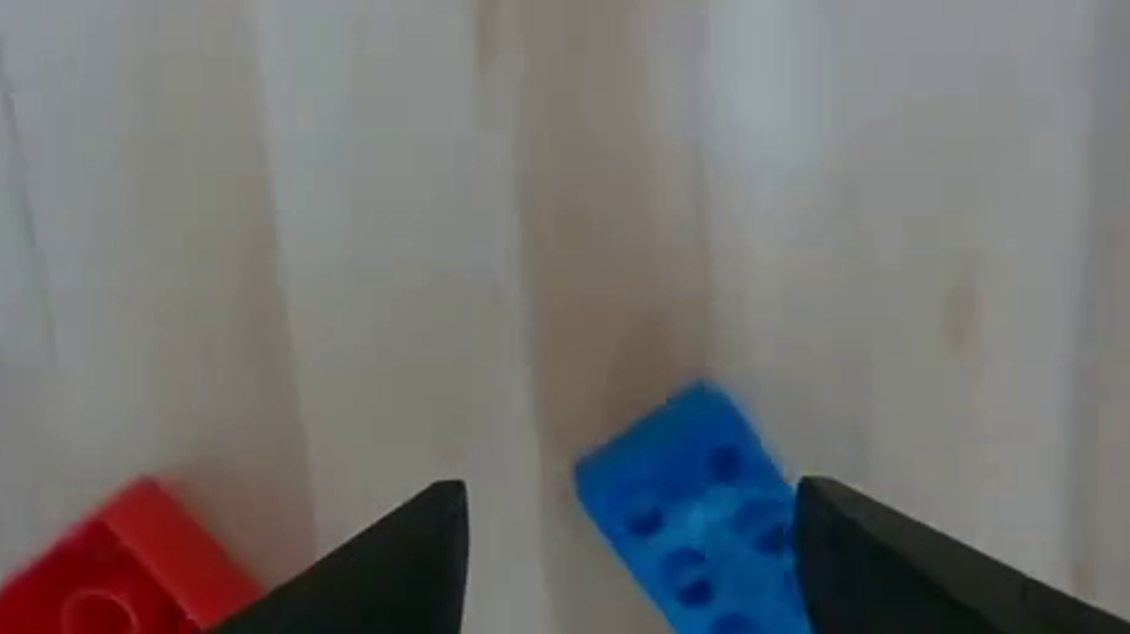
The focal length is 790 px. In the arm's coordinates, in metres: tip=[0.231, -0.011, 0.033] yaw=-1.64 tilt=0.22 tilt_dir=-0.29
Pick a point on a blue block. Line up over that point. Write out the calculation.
Blue block: at (687, 496)
Going straight down, the gripper lands at: (609, 447)
Error right in the picture ~ 0.012 m
Error up in the picture ~ -0.006 m
Picture right, in the arm's axes = (cos(yaw), sin(yaw)) = (cos(-1.64), sin(-1.64)) = (-0.069, -0.998)
Picture up, in the arm's axes = (-sin(yaw), cos(yaw)) = (0.998, -0.069)
Move = error right * picture right + error up * picture up = 0.012 * (-0.069, -0.998) + (-0.006) * (0.998, -0.069) = (-0.007, -0.012) m
New position = tip + move = (0.231, -0.011) + (-0.007, -0.012) = (0.224, -0.023) m
Length of the move = sqrt((-0.007)**2 + (-0.012)**2) = 0.014 m
Already lined up (within 0.02 m)? 0.014 < 0.02, so yes
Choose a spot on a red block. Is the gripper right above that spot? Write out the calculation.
Red block: at (135, 584)
Going straight down, the gripper lands at: (609, 447)
Error right in the picture ~ -0.083 m
Error up in the picture ~ -0.022 m
Picture right, in the arm's axes = (cos(yaw), sin(yaw)) = (cos(-1.64), sin(-1.64)) = (-0.069, -0.998)
Picture up, in the arm's axes = (-sin(yaw), cos(yaw)) = (0.998, -0.069)
Move = error right * picture right + error up * picture up = -0.083 * (-0.069, -0.998) + (-0.022) * (0.998, -0.069) = (-0.016, 0.084) m
New position = tip + move = (0.231, -0.011) + (-0.016, 0.084) = (0.215, 0.073) m
Length of the move = sqrt((-0.016)**2 + 0.084**2) = 0.086 m
Lined up (within 0.02 m)? 0.086 >= 0.02, so no
